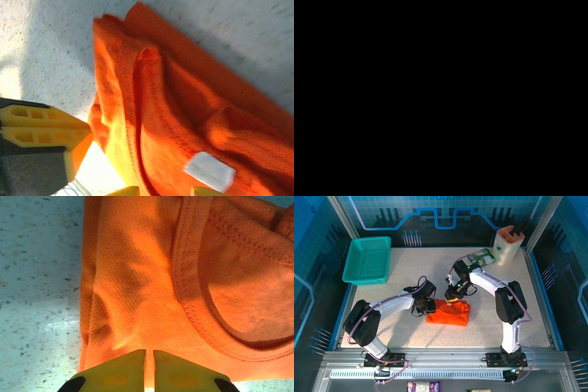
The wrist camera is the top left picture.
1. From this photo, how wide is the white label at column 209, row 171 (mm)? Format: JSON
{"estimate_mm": 15}
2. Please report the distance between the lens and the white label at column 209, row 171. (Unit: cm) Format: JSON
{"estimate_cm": 11.6}
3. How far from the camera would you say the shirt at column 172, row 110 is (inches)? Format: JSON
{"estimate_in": 5.0}
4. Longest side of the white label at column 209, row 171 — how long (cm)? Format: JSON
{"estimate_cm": 2.5}
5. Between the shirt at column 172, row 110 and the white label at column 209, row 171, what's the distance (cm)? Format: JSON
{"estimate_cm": 4.0}
